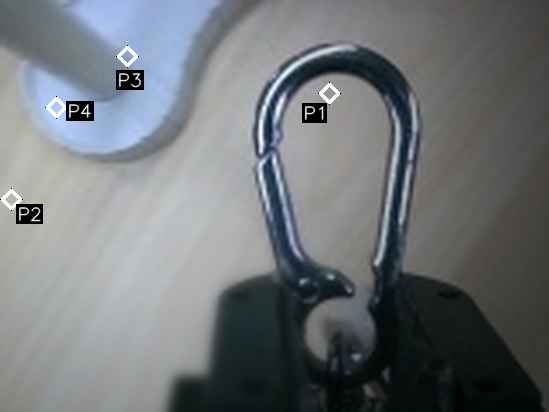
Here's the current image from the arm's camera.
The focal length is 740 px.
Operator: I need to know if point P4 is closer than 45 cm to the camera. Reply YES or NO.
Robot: YES.
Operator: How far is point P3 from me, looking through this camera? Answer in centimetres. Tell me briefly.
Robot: From where the picture was taken, point P3 is about 26.2 cm away.
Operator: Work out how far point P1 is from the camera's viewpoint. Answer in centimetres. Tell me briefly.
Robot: Looking through the camera, point P1 is about 26.5 cm away.
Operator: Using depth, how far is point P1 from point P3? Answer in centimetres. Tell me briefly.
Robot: Point P3 lies at a distance from point P1 of about 7.1 cm.
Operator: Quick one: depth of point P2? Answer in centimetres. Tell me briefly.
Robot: Relative to the camera, point P2 sits at a depth of 27.9 cm.
